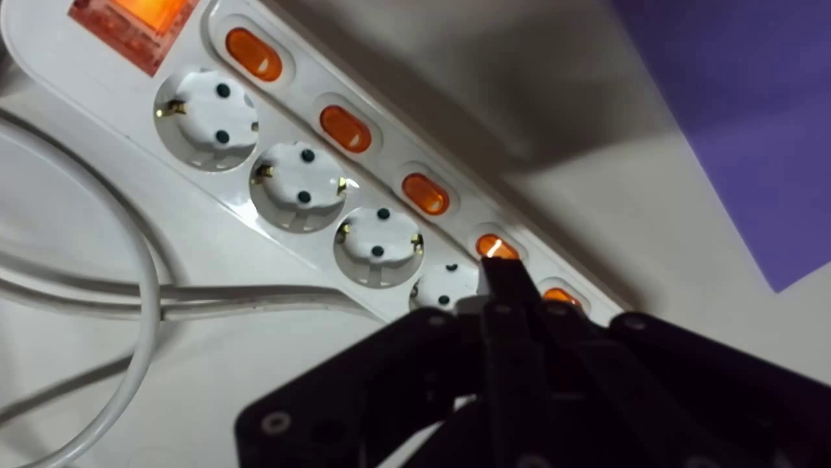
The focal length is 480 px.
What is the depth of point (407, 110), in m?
0.222
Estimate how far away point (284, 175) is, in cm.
21.0
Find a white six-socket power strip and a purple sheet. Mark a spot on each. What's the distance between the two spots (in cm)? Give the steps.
White six-socket power strip: at (209, 82), depth ≈ 19.1 cm
Purple sheet: at (737, 54), depth ≈ 21.5 cm
Gap across the image ≈ 22.8 cm
Depth gap = 21.5 - 19.1 = 2.4 cm
Straight-line distance = √(gap across the image² + depth gap²) = √(22.8² + 2.4²) = 22.9 cm
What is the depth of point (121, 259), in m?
0.248
